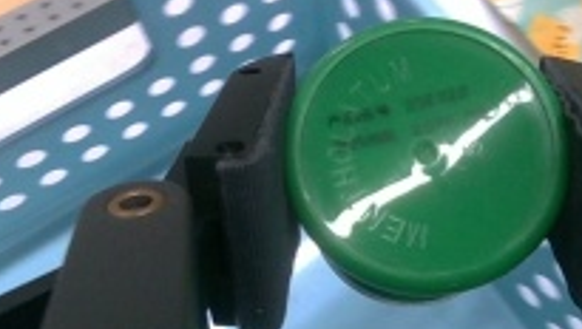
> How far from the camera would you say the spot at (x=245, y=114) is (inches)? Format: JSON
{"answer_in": 3.5}
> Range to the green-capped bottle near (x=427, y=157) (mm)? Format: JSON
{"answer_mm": 84}
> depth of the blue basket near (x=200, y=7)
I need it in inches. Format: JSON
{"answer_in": 7.2}
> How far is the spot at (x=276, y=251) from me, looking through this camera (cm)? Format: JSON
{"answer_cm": 8.6}
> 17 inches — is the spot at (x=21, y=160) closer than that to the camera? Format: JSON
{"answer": true}
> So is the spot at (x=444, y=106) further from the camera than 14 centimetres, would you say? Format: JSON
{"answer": false}
